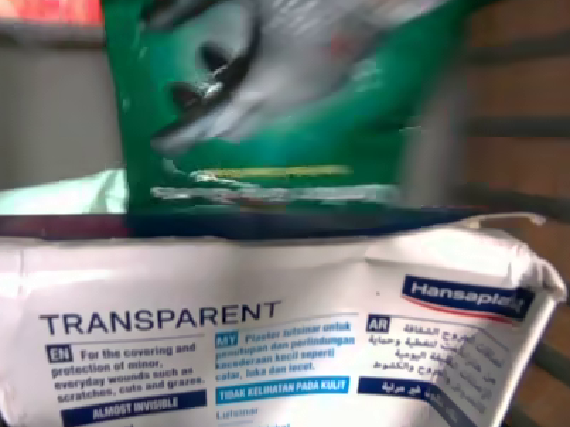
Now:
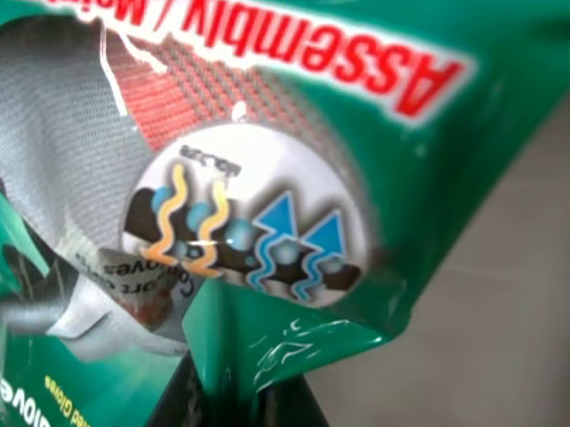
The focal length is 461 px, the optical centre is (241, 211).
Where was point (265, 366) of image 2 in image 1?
moved
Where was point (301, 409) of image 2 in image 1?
on the gripper
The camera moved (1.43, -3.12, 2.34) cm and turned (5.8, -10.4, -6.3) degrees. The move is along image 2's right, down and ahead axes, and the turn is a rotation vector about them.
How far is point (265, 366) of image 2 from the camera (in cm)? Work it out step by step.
In image 1: it moved, so can't triangulate
Depth ≈ 7.1 cm
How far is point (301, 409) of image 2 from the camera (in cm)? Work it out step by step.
In image 1: it moves with the camera, so can't triangulate
Depth ≈ 6.9 cm
